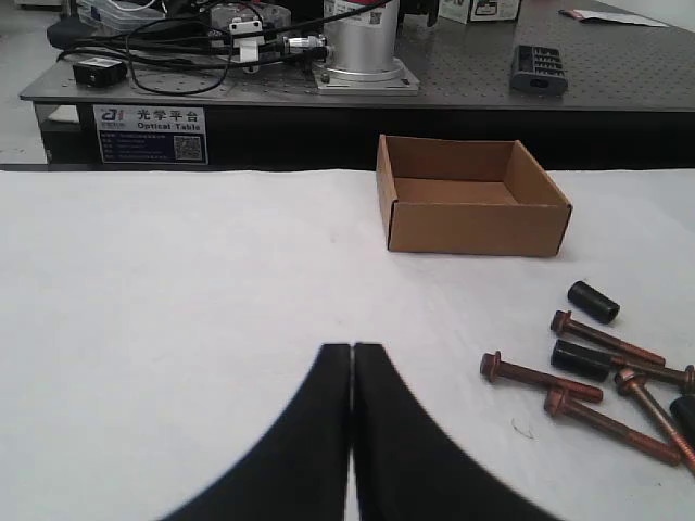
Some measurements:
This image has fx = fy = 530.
- How far into the scene is pixel [520, 103], counting from the camera (cm)? Tell me briefly.
- It's roughly 61.2 cm from the lens.
- Depth reading at pixel [444, 369] (cm)? Tell me briefly.
- About 37.7 cm.
- For this image, determine the depth of pixel [188, 26]. Report lengths in cm. Tell me briefly.
- Estimated at 64.9 cm.
- What depth would a depth sensor at the camera report for pixel [618, 452] (cm)? Tell me briefly.
- Close to 34.2 cm.
